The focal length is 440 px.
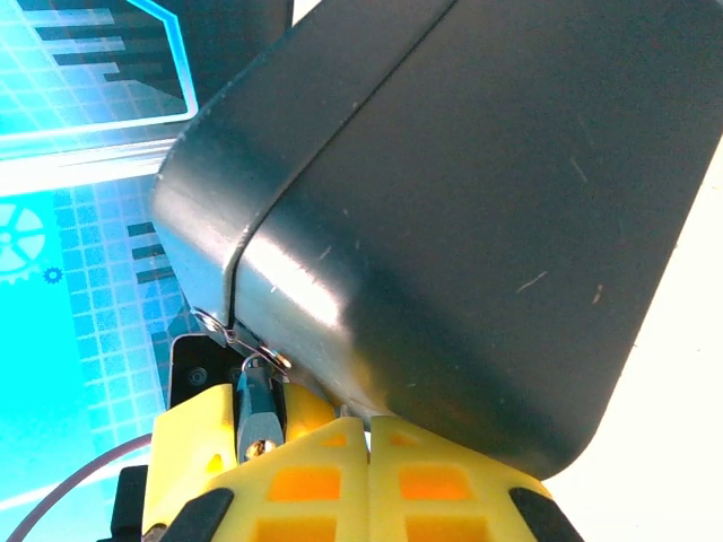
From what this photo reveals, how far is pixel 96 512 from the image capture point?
26.05 inches

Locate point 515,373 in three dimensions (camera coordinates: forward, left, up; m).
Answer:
(0.074, -0.025, -0.016)

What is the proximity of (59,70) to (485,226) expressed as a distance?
0.697 m

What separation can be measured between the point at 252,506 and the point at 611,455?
181 mm

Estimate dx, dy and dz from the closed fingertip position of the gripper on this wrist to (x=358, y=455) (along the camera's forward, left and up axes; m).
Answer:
(-0.019, 0.002, 0.005)

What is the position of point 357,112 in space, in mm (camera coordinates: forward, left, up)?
(79, 1, 29)

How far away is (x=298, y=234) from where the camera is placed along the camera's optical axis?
72mm

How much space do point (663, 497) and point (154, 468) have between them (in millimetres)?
180

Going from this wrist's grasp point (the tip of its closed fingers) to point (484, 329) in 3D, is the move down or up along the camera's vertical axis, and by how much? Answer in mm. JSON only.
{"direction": "up", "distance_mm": 26}

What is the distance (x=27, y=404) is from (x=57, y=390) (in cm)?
4.3

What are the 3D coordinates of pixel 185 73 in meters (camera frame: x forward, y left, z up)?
(0.637, 0.258, 0.293)

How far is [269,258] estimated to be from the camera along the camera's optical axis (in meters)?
0.074

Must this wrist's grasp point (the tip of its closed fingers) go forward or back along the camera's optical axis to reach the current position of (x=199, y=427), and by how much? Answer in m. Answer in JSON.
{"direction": "forward", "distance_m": 0.027}

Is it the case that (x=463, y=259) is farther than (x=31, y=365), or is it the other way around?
(x=31, y=365)

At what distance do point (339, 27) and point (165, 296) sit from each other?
29.54 inches

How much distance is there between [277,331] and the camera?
0.305ft

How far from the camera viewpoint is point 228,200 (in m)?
0.074

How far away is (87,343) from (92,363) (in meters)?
0.032

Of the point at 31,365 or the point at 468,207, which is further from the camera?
the point at 31,365

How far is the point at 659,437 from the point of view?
162mm

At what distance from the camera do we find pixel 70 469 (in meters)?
0.667

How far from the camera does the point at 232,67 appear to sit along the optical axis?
0.649m

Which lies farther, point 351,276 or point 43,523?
point 43,523

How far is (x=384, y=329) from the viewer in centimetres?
7.2

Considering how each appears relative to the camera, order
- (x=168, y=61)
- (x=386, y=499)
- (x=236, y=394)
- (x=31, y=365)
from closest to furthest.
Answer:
1. (x=386, y=499)
2. (x=236, y=394)
3. (x=168, y=61)
4. (x=31, y=365)

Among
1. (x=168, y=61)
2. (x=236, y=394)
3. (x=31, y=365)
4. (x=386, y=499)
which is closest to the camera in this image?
(x=386, y=499)

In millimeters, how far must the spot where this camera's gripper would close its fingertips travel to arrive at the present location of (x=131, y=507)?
123
